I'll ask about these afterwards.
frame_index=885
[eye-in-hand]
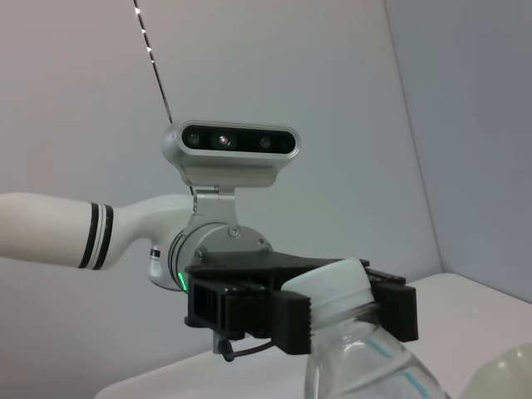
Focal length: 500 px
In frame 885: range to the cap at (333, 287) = 22.8 cm.
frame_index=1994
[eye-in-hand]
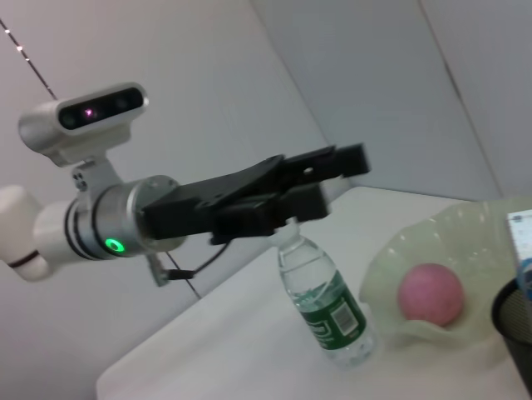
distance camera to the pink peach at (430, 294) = 50.4 cm.
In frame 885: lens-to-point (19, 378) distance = 73.9 cm.
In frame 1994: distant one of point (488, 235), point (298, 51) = Point (298, 51).
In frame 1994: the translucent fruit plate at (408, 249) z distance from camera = 60.7 cm.
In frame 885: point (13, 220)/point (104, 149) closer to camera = Point (13, 220).
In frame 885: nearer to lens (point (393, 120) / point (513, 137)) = Point (513, 137).
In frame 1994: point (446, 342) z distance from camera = 49.9 cm.
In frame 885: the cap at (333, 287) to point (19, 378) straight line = 68.1 cm.
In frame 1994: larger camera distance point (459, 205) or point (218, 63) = Point (218, 63).
